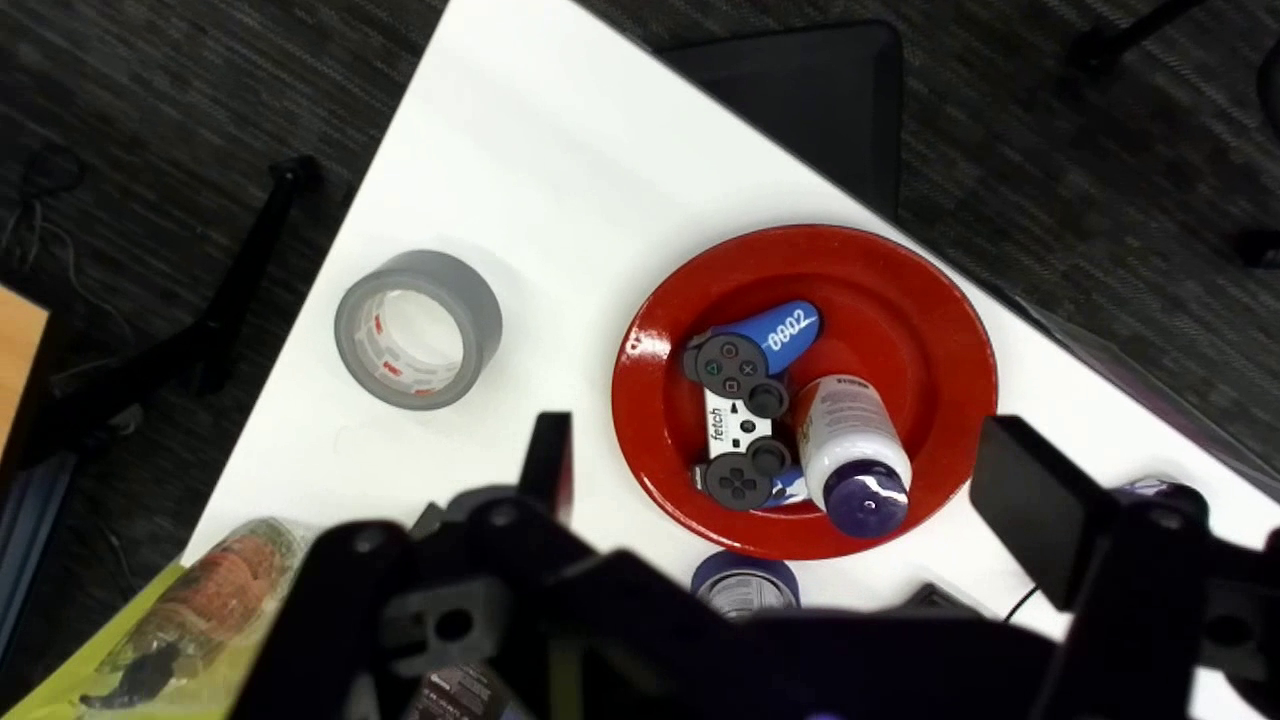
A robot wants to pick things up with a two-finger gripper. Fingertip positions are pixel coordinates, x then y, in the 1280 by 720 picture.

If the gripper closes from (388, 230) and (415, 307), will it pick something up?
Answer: Yes

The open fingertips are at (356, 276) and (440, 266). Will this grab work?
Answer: No

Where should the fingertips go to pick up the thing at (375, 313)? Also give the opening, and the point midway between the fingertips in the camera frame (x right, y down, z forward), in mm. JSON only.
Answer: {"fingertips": [[359, 261], [399, 300]], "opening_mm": 37, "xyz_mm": [-181, -55, 509]}

